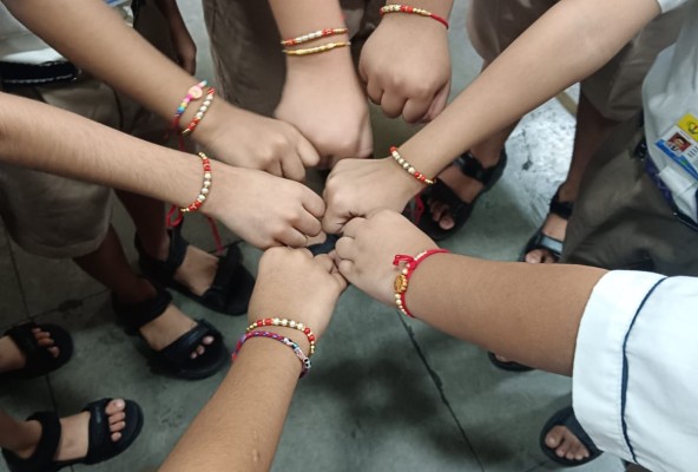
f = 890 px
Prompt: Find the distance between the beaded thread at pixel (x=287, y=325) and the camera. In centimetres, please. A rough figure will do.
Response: 76 cm

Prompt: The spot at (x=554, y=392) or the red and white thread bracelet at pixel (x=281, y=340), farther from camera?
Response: the spot at (x=554, y=392)

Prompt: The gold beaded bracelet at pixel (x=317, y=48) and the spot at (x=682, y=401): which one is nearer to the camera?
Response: the spot at (x=682, y=401)

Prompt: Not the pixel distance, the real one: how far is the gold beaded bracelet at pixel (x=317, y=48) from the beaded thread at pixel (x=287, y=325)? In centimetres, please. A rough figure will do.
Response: 26 cm

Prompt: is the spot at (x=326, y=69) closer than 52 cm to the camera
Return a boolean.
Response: false

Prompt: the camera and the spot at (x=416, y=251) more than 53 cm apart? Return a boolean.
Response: true

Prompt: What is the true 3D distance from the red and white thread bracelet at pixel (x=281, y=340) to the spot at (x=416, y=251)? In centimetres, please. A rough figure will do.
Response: 14 cm

